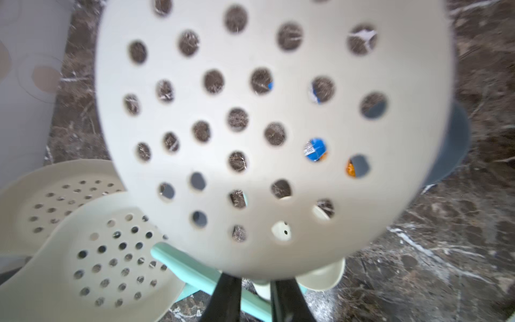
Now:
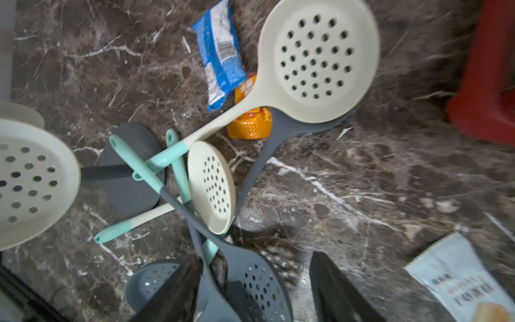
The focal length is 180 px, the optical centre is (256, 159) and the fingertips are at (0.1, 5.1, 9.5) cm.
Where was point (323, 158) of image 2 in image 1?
[408, 211]
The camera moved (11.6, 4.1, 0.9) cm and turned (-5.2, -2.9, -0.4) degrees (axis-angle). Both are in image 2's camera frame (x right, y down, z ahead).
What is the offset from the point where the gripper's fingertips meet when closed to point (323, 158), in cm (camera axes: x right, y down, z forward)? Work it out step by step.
Match in image 1: (408, 211)
Lens distortion: small
Without the rotation = (408, 211) rotated by (5.2, 2.9, 0.4) degrees = (420, 197)
Disparity in x = 420 - 323 = 97 px
Pixels from centre = 420 - 256 = 164 px
Depth = (focal length * move right - pixels from centre * move ahead) / disparity = (180 * 11.6 - 164 * 0.9) / 97 = (2088 - 147.6) / 97 = 1940.4 / 97 = 20.0 cm
Right of the camera = (x - centre x) * depth / focal length = (323 - 256) * 20.0 / 180 = 7.4 cm
Down from the camera = (y - centre y) * depth / focal length = (158 - 159) * 20.0 / 180 = -0.1 cm
From the fingertips = (right, down, depth) - fingertips = (7.4, -0.1, 20.0) - (0.1, 5.1, 9.5) = (7.3, -5.2, 10.5) cm
If I closed now, would that point be between the fingertips? no
